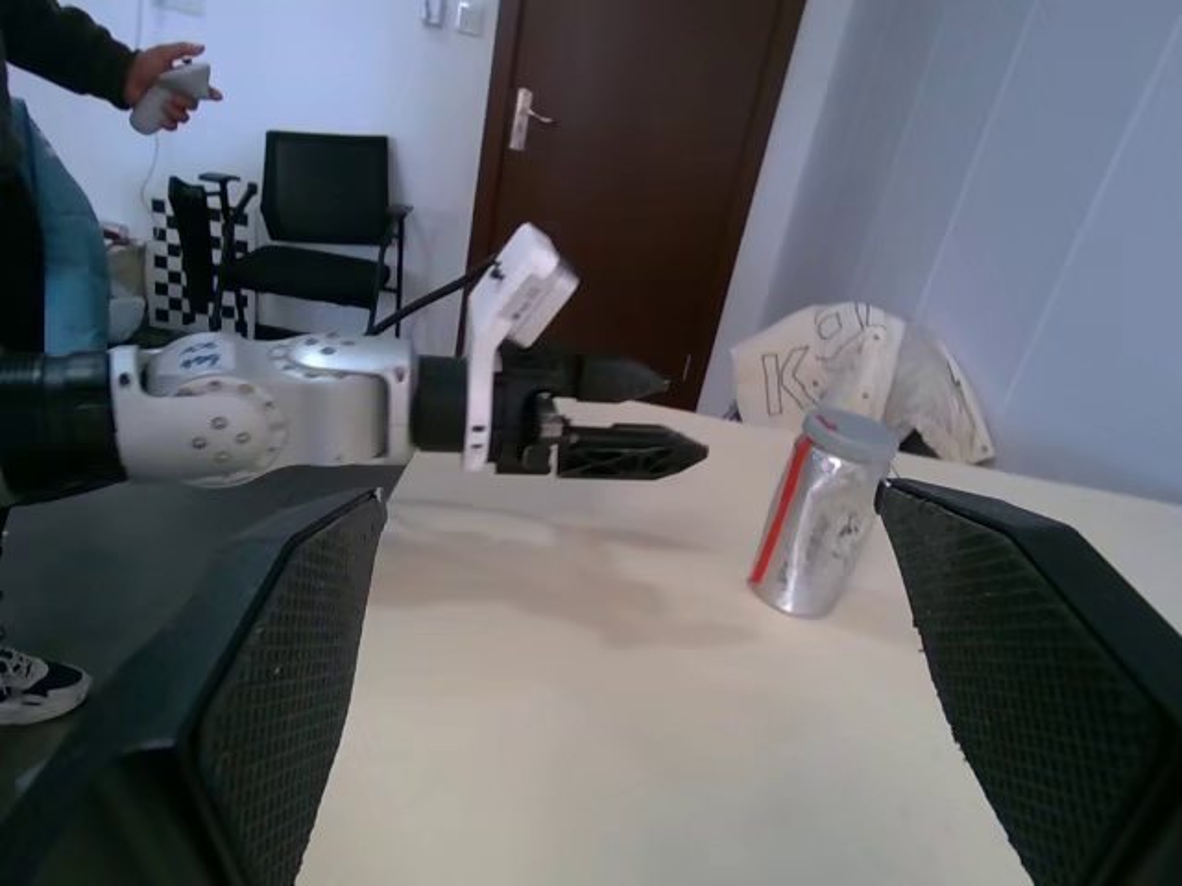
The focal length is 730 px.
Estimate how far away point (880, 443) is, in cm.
37.2
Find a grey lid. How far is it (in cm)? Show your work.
Pixel: (856, 438)
Opposite edges: (804, 425), (896, 448)
Span in the image = sqrt((896 - 804)^2 + (448 - 425)^2) = 95 px
Real span: about 4.7 cm
Distance from the camera = focal length * real span / span in the image = 730 * 4.7 / 95 = 36.1 cm
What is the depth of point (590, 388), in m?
0.387
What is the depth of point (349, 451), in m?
0.331
